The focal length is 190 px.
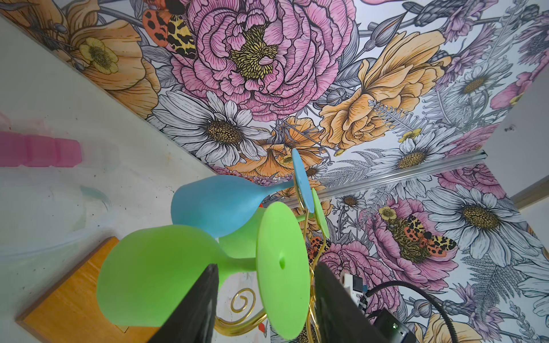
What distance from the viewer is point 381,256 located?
2.555 feet

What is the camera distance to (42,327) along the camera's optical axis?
8.88 inches

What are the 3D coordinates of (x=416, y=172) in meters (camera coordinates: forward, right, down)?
(0.841, 0.644, 0.026)

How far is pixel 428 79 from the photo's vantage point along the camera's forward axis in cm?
48.0

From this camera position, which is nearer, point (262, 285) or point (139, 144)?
point (262, 285)

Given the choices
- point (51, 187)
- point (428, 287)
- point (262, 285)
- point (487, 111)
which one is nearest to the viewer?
point (262, 285)

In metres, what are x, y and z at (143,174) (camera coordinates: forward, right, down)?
(0.421, -0.274, 0.017)

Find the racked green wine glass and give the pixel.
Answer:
[157, 267]

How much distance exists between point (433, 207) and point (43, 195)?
1113mm

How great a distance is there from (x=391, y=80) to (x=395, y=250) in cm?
62.7

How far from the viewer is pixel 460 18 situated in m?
0.372

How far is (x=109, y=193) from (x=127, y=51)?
24.5cm

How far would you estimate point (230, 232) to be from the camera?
0.841 feet

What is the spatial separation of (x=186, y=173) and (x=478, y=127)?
969 millimetres

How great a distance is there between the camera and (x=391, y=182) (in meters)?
0.873

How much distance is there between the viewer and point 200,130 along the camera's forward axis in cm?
53.2

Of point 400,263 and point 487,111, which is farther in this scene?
point 400,263

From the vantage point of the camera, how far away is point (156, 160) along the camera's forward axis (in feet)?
1.514
